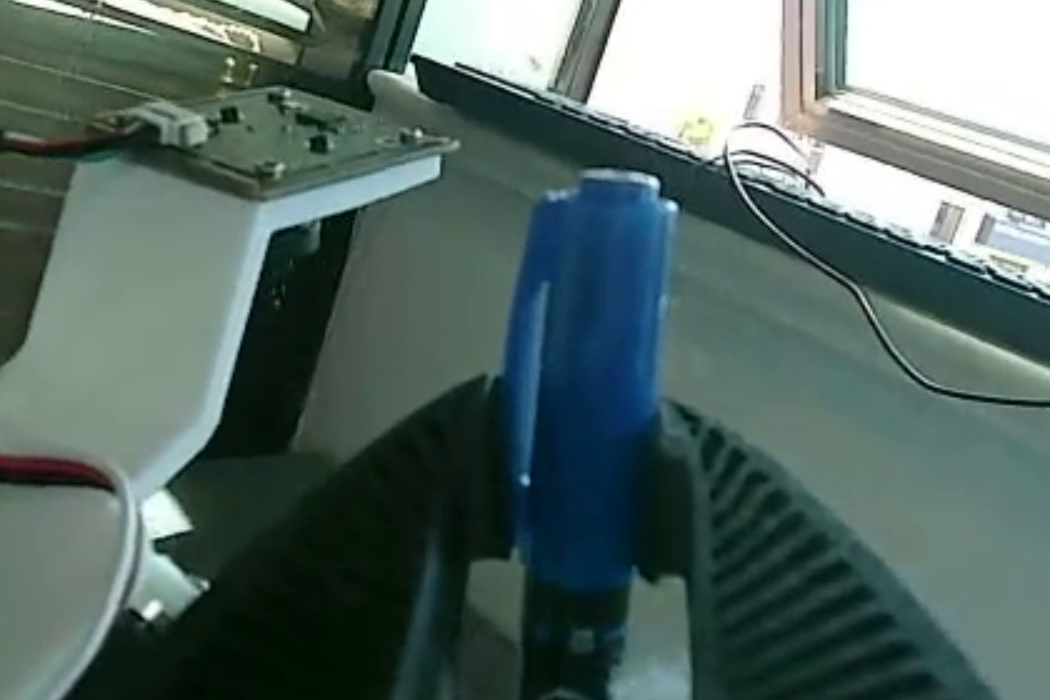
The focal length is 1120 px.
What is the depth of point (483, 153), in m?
0.593
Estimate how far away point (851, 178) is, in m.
0.926
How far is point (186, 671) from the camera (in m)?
0.083
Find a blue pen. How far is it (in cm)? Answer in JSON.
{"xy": [586, 531], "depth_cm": 11.9}
